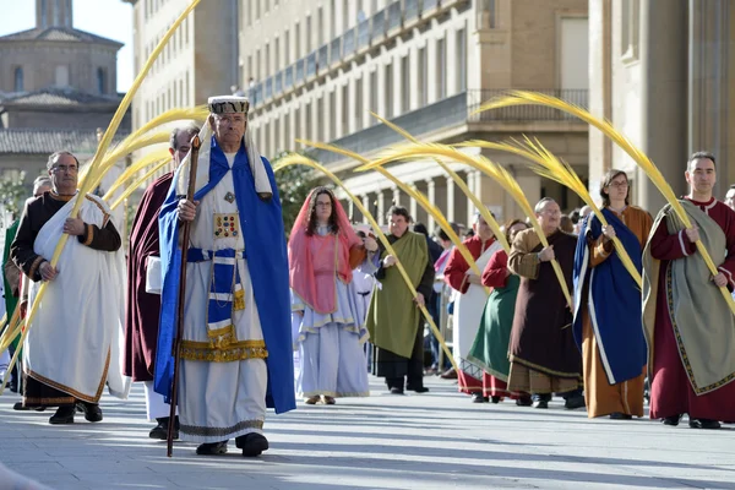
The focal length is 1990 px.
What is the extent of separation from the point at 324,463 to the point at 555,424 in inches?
171

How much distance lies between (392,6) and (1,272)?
38.5 meters

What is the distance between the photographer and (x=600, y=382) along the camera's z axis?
15906mm

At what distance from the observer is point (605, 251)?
15875 mm

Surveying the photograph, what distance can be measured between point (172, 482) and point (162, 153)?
21.3 feet

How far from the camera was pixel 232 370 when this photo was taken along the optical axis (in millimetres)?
11500

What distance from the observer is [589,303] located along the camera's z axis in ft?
52.8

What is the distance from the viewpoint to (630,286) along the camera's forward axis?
16.1m

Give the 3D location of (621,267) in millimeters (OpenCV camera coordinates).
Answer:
(2063, 184, 16141)

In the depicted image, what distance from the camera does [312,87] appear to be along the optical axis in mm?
71188

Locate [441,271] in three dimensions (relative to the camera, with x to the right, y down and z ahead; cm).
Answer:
(98, 35, 2622)

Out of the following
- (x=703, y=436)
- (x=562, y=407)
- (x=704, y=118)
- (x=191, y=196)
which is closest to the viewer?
(x=191, y=196)

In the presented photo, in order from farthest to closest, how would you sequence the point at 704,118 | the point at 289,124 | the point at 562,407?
the point at 289,124
the point at 704,118
the point at 562,407

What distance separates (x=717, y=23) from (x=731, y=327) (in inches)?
459

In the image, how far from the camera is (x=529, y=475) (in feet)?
33.5

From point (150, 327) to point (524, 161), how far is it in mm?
36417

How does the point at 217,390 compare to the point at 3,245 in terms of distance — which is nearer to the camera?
the point at 217,390

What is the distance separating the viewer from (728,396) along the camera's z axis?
14414 millimetres

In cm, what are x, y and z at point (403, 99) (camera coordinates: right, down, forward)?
(105, -422, 5781)

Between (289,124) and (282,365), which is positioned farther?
(289,124)

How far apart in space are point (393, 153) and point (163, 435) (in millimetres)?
5593

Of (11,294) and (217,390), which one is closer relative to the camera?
(217,390)

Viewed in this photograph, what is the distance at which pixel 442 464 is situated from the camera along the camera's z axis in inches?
427
